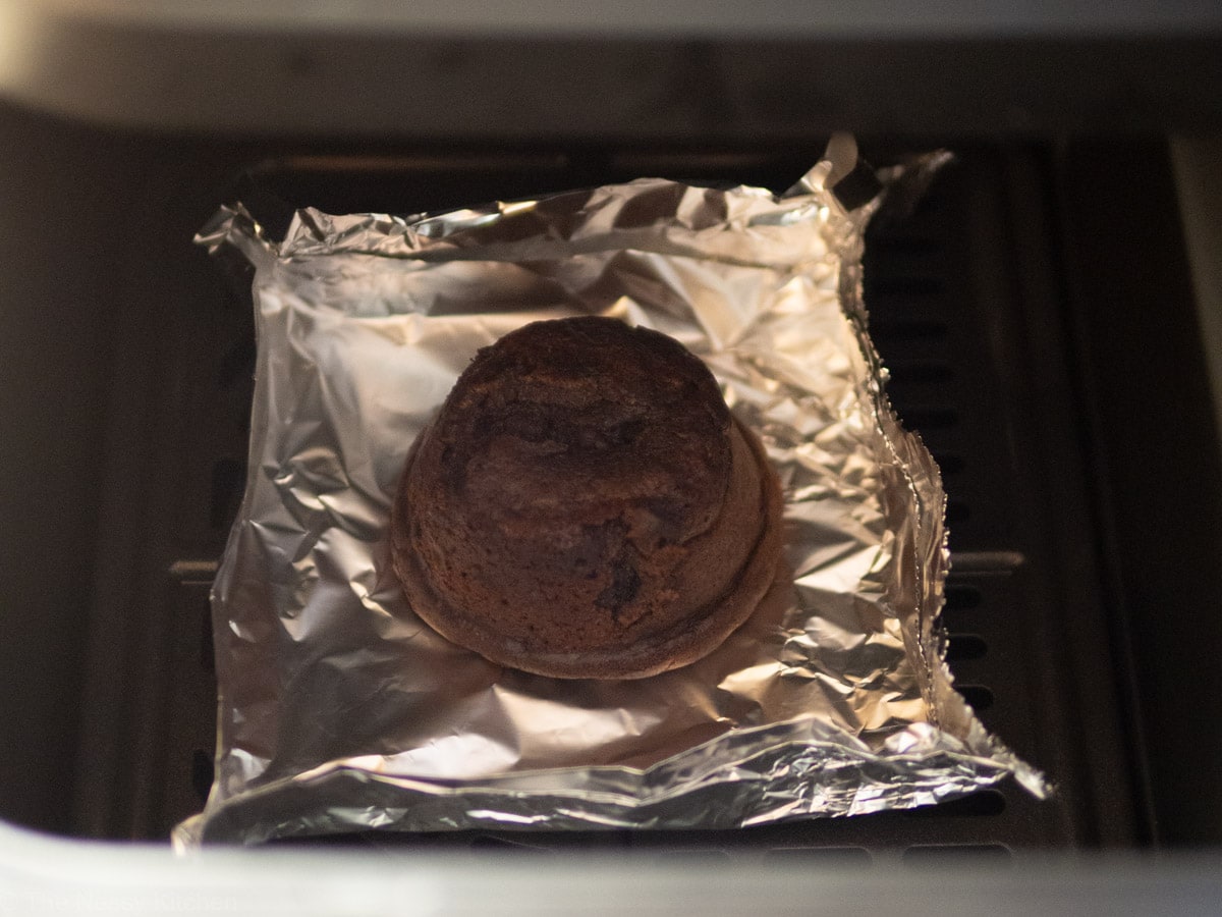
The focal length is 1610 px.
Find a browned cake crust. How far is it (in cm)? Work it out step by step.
Pixel: (586, 505)
Edges: (398, 494), (776, 516)
Span in pixels = sqrt((776 - 398)^2 + (516 - 494)^2) = 379 px
Physical span ≈ 7.5 cm
Distance = focal length * physical span / span in pixels = 1610 * 7.5 / 379 = 31.9 cm
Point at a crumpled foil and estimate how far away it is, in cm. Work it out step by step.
Pixel: (536, 735)
Edges: (236, 527), (945, 539)
Span in pixels = sqrt((945 - 236)^2 + (539 - 527)^2) = 709 px
Physical span ≈ 15.0 cm
Distance = focal length * physical span / span in pixels = 1610 * 15.0 / 709 = 34.1 cm
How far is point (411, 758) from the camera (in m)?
0.323
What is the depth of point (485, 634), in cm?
33.1
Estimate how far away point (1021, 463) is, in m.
0.352
